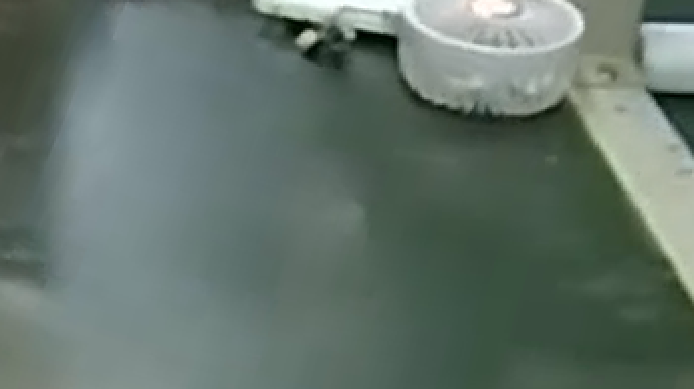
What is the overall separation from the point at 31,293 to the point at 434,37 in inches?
9.82

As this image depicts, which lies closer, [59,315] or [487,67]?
[59,315]

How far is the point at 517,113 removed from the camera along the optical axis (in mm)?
699

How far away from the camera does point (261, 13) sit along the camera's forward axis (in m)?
0.794

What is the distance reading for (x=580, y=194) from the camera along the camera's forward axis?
627mm

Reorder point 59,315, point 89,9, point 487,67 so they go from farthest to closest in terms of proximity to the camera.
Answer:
point 89,9
point 487,67
point 59,315

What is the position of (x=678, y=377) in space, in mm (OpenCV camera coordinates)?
(122, 68, 527)

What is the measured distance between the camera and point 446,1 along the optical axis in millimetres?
703

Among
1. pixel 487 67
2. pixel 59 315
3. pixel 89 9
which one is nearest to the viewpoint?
pixel 59 315

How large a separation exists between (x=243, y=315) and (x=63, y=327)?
74 mm

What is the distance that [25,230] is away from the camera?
574 mm

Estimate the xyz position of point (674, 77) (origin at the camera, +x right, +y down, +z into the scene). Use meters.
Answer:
(0.171, -0.061, 0.749)

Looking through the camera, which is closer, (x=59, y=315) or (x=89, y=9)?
(x=59, y=315)

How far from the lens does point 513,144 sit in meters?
0.682

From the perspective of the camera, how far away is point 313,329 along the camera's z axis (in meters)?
0.553

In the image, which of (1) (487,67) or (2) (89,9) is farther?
(2) (89,9)

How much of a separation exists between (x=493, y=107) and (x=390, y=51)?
76 millimetres

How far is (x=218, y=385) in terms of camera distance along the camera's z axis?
20.35 inches

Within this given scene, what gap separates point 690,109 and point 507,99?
0.443 ft

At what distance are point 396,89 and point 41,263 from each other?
247 millimetres

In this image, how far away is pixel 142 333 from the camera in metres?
0.555

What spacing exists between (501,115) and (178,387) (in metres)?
0.257

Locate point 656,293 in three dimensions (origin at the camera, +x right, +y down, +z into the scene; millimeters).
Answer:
(122, 39, 566)
